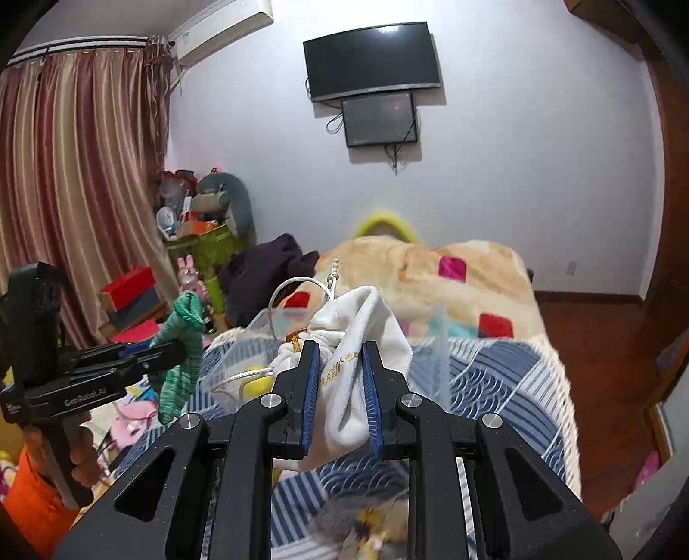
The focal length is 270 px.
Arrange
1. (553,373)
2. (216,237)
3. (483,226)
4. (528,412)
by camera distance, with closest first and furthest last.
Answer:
(528,412), (553,373), (483,226), (216,237)

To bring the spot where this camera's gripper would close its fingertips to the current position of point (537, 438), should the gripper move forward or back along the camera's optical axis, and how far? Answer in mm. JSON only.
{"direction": "forward", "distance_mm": 36}

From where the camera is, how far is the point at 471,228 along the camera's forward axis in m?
1.387

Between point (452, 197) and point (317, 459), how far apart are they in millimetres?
1523

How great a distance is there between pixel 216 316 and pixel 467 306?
957mm

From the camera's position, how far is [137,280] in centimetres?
94.7

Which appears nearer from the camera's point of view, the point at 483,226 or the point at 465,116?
the point at 465,116

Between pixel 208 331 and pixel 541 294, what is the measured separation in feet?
6.245

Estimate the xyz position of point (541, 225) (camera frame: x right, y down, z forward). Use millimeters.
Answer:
(1215, -358, 1208)

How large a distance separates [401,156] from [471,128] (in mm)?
445

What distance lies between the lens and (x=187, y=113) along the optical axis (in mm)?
1540

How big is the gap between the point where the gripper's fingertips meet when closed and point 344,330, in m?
0.016

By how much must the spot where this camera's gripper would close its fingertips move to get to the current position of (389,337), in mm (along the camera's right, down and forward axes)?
(25, -10, 3)

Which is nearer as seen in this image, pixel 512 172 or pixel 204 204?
pixel 512 172

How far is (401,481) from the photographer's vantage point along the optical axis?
0.188m

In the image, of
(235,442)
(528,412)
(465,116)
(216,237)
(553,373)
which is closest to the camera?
(235,442)

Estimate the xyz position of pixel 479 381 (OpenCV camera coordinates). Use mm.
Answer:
(159, 106, 253)

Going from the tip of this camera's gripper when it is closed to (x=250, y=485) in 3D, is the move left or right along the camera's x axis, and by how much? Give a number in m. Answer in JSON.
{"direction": "left", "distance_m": 0.021}

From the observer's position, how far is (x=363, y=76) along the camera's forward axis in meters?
1.095

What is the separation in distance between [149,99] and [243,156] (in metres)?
1.026

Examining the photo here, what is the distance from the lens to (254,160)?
5.234 feet

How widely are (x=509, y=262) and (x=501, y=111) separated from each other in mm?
990

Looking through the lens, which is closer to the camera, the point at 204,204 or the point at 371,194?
the point at 371,194

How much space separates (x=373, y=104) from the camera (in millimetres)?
1164

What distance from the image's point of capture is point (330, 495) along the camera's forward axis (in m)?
0.190

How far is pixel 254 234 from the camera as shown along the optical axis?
1.854 m

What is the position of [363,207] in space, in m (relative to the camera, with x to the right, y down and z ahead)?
(0.156, -0.469, 1.545)
